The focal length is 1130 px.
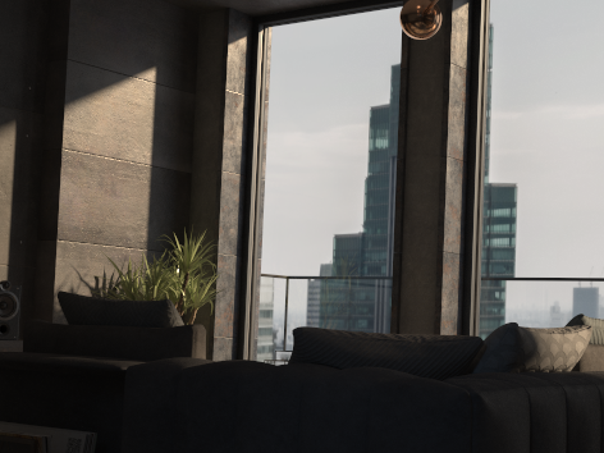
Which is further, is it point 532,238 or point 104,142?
point 104,142

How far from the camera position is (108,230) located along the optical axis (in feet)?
25.8

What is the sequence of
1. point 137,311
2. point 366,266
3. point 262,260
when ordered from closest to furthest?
point 137,311 → point 366,266 → point 262,260

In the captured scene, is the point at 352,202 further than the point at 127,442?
Yes

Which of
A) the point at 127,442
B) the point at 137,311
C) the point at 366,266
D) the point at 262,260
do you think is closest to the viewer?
the point at 127,442

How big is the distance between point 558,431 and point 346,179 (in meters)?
5.28

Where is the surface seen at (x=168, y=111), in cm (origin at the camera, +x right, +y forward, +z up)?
(-96, 834, 83)

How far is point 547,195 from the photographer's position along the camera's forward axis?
6937mm

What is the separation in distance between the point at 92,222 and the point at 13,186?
22.4 inches

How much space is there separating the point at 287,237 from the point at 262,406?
5.44 m

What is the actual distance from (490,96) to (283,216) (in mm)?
1850

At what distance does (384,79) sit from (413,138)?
0.70 m

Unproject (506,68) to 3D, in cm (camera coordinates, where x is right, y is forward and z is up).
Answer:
(131, 721, 101)

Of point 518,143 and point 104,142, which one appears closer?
point 518,143

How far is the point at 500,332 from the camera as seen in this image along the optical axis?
301 centimetres

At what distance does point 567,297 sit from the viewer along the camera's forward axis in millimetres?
6780

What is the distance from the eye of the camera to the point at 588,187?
677cm

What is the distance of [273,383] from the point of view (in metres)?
2.80

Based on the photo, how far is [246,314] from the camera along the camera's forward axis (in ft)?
27.4

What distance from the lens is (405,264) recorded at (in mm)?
7232

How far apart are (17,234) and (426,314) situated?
107 inches

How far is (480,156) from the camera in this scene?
727 centimetres

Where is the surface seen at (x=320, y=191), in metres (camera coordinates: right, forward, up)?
(0.14, 8.07, 0.25)
